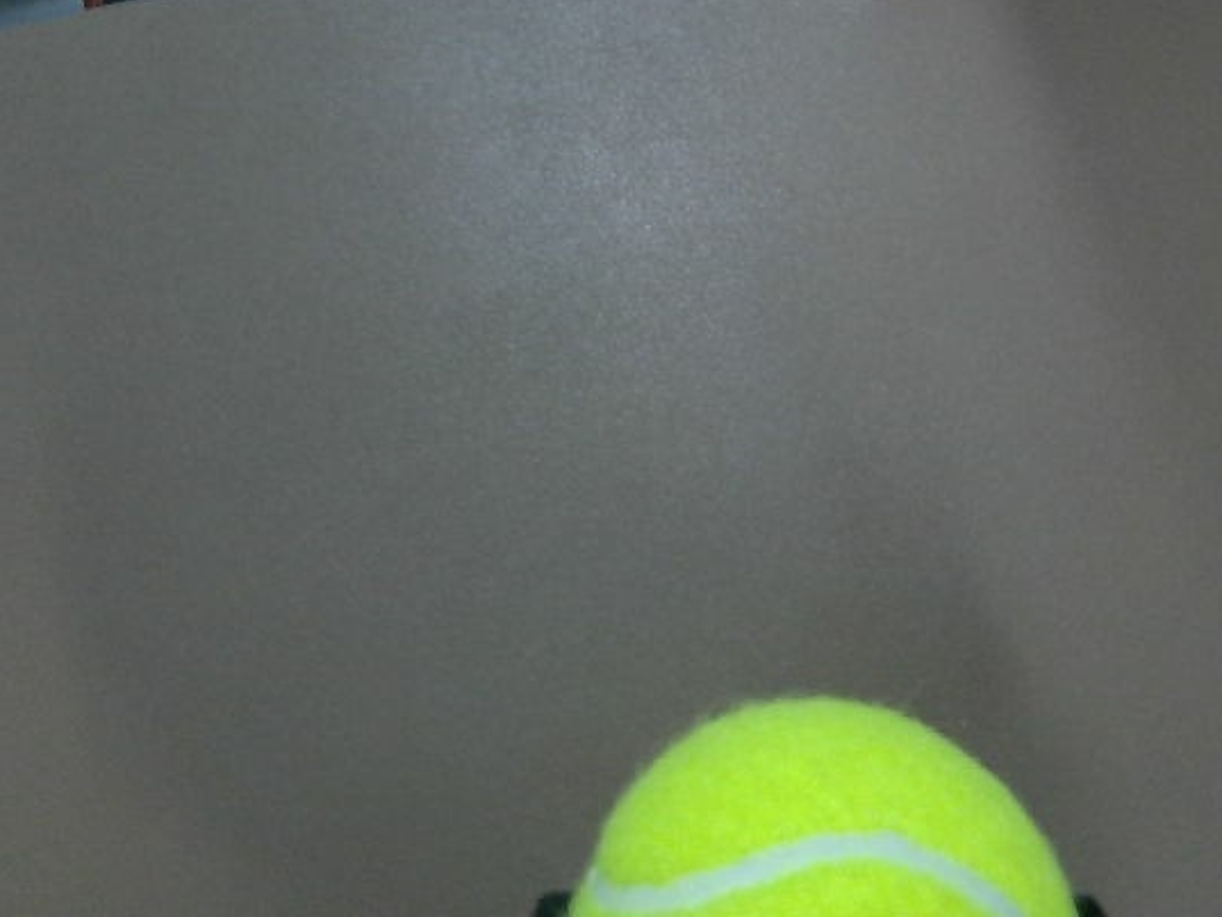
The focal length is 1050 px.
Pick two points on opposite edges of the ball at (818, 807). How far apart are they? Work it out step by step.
Physical size ~ 5.9 cm
Edge pixels: (615, 807), (1022, 807)
Apparent size = 1022 - 615 = 407 px
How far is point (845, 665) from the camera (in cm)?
18.4
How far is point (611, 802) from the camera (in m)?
0.177
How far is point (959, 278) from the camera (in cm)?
20.4
